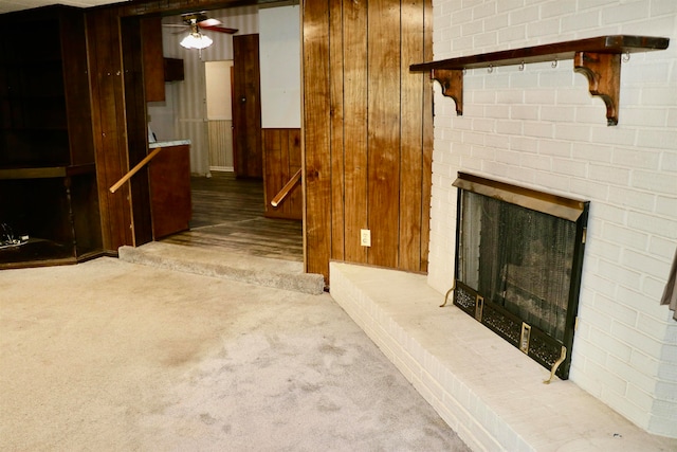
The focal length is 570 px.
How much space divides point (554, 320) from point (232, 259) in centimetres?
285

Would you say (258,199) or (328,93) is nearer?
(328,93)

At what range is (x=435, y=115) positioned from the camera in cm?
338

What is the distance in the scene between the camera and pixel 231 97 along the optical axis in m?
9.84

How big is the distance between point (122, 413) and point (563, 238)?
206 centimetres

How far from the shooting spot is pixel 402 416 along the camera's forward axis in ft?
8.22

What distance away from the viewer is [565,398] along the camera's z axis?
85.2 inches

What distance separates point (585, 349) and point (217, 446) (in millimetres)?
1513

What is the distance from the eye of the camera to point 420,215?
3.69 m

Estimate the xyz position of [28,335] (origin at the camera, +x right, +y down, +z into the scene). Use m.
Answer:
(-1.88, 0.66, 3.43)

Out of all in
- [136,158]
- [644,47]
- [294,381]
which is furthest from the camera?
[136,158]

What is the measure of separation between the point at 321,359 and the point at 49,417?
4.34ft

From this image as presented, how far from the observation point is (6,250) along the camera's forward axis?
527 cm

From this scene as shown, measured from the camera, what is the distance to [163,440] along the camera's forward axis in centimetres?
232

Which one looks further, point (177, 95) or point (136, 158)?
point (177, 95)

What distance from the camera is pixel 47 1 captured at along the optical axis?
4586mm

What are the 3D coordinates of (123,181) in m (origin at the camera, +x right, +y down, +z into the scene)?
(-1.83, -0.38, 4.82)

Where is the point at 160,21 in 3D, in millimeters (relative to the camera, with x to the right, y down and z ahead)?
(-1669, -1912, 5297)

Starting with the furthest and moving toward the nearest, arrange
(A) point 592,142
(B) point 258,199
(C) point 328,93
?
(B) point 258,199
(C) point 328,93
(A) point 592,142

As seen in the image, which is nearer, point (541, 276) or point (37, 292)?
point (541, 276)

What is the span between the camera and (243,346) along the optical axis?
10.6 feet

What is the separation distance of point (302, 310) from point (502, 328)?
1.52 metres

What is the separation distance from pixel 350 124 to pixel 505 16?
4.70 feet
